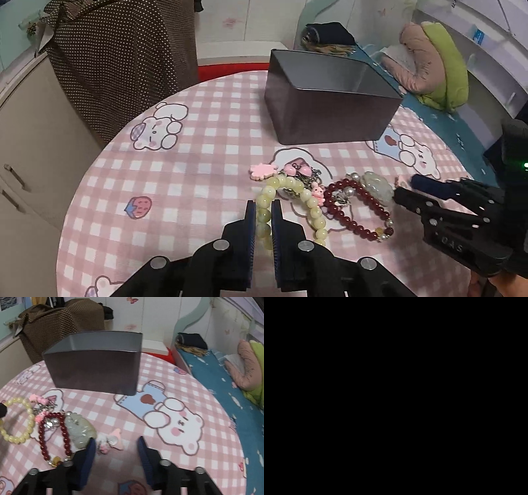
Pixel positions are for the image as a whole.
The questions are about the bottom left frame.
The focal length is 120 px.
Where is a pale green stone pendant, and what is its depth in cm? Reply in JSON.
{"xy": [80, 431], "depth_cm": 12.9}
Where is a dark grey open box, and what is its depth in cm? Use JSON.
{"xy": [96, 363], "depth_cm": 13.8}
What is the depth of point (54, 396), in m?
0.18
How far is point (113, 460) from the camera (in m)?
0.12
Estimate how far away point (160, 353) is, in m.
1.02
